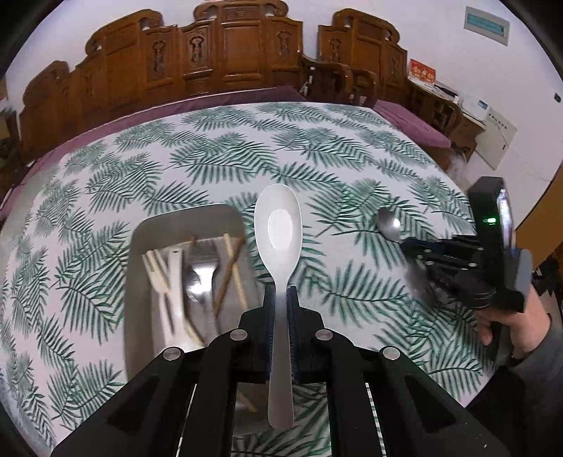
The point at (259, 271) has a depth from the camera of 9.3 in.
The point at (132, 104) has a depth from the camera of 32.7 in.
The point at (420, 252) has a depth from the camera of 8.9 in.
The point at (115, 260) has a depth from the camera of 8.9 in.
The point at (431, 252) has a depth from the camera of 8.2 in.
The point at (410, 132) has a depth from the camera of 31.5 in.
